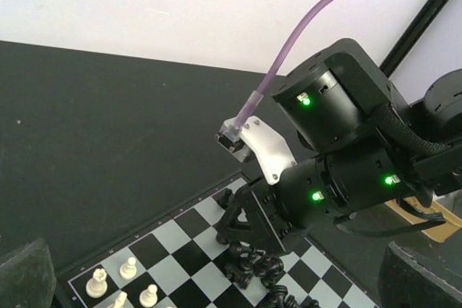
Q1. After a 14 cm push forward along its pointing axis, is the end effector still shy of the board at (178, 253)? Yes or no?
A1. yes

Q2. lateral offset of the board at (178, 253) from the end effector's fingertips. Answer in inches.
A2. left by 1.7 in

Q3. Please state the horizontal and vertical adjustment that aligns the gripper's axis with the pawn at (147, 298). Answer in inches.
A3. left by 2.5 in; down by 7.6 in

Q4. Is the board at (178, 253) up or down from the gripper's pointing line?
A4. down

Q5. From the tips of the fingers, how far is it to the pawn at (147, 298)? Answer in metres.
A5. about 0.255 m

